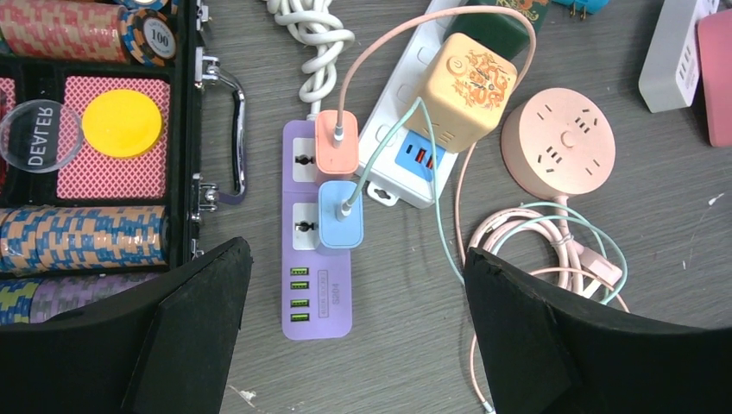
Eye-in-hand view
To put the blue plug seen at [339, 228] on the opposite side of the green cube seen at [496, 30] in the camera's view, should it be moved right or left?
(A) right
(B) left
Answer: (A) right
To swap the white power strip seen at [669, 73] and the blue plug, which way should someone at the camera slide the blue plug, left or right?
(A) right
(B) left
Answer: (A) right
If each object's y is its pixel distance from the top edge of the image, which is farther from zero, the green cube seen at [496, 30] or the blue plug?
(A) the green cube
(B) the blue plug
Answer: (B) the blue plug
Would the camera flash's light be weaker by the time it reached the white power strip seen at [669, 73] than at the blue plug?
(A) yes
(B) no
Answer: (A) yes
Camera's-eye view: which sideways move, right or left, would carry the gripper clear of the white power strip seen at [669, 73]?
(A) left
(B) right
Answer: (A) left
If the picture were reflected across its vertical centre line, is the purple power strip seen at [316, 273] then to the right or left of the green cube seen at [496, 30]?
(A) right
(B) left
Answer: (A) right
